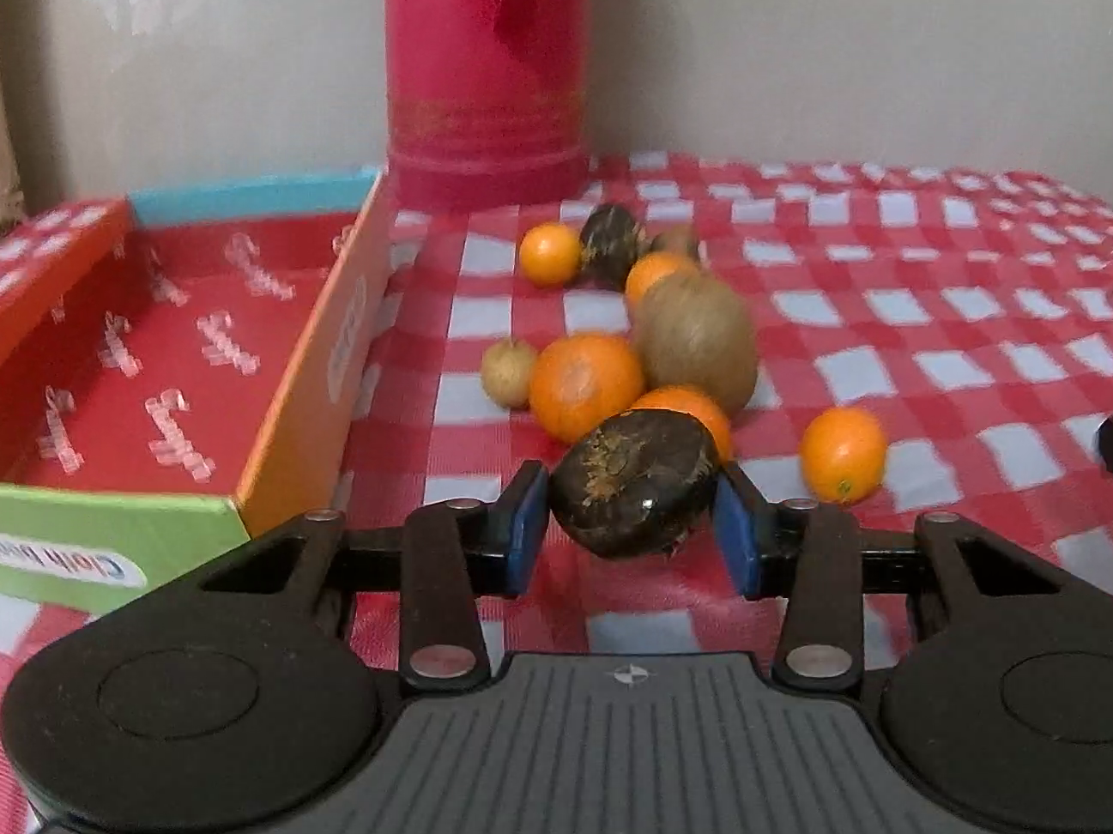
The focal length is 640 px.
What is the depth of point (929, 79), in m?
0.561
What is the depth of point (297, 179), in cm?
30.7
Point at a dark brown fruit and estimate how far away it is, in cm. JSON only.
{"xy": [629, 490], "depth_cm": 13.0}
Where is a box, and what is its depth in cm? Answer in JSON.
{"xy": [157, 359], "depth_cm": 25.0}
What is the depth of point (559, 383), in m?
0.215
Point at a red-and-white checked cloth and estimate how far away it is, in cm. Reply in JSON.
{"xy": [991, 312], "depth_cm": 33.8}
